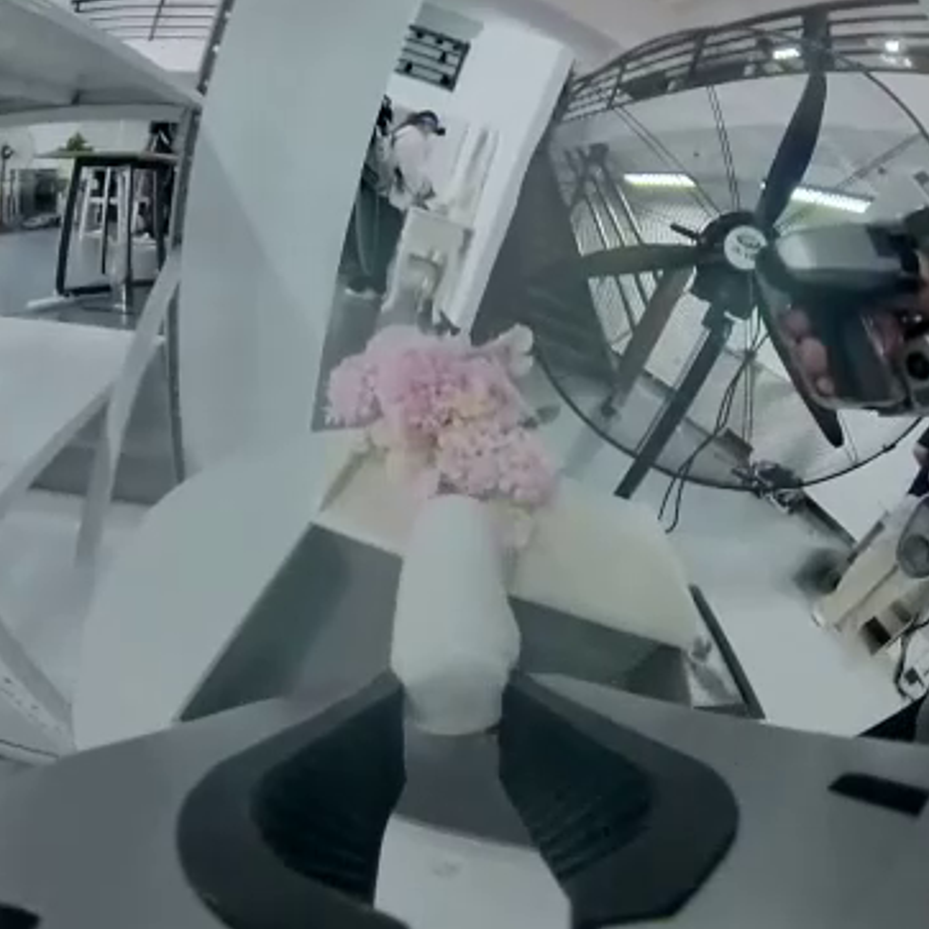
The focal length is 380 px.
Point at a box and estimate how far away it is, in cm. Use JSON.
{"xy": [295, 620], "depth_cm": 20.8}
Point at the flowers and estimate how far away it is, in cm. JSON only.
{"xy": [441, 410], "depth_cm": 21.1}
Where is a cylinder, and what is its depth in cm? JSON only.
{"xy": [454, 592], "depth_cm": 11.2}
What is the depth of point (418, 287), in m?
2.66
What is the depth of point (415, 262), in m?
2.52
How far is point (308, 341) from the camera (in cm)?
54.0
